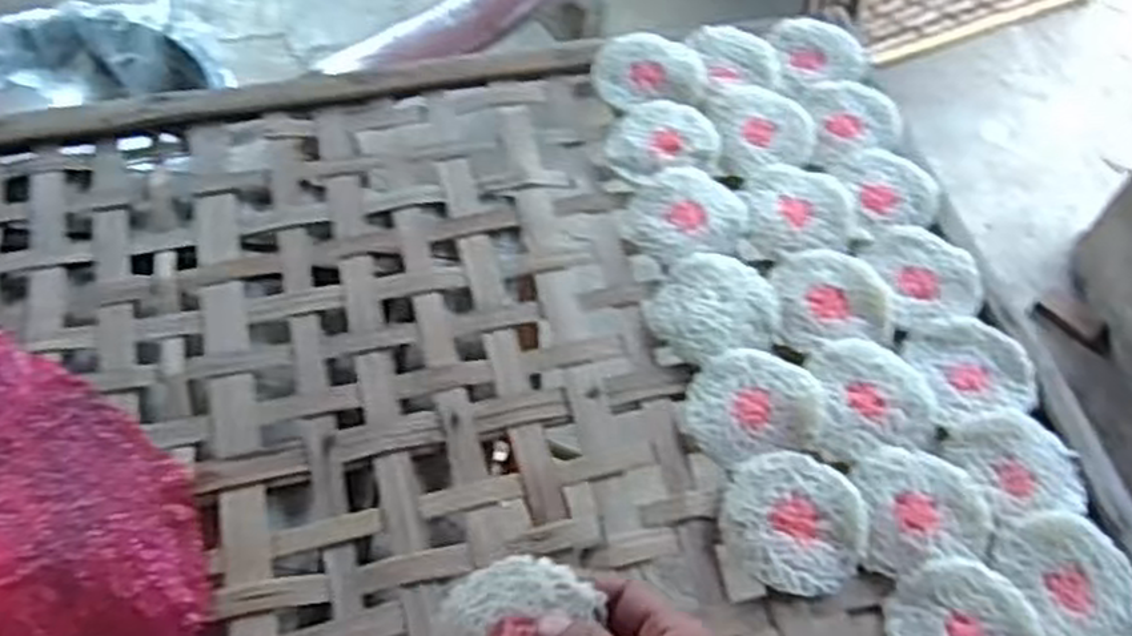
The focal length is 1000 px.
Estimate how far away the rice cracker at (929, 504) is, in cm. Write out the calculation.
Edge pixels: (851, 467), (984, 555)
True size: about 8.8 cm
Apparent size = sqrt((984 - 851)^2 + (555 - 467)^2) = 159 px
Distance = focal length * true size / apparent size = 1000 * 8.8 / 159 = 55.3 cm
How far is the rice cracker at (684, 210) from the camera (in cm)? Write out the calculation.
Edge pixels: (620, 217), (748, 218)
True size: about 8.5 cm
Apparent size = sqrt((748 - 620)^2 + (218 - 217)^2) = 128 px
Distance = focal length * true size / apparent size = 1000 * 8.5 / 128 = 66.4 cm
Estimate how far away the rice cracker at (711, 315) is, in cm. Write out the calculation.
Edge pixels: (642, 308), (779, 308)
True size: about 8.5 cm
Apparent size = 779 - 642 = 137 px
Distance = focal length * true size / apparent size = 1000 * 8.5 / 137 = 62.0 cm
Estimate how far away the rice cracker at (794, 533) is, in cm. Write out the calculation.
Edge pixels: (720, 523), (868, 523)
True size: about 8.1 cm
Apparent size = 868 - 720 = 148 px
Distance = focal length * true size / apparent size = 1000 * 8.1 / 148 = 54.7 cm
